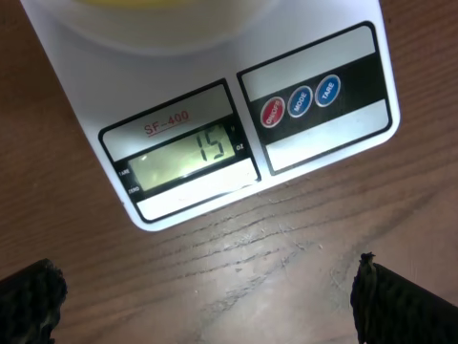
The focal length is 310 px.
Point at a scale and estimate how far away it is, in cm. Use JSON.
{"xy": [206, 182], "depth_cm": 16.2}
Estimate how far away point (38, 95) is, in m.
0.167
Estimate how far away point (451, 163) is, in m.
0.181
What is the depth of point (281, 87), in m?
0.149
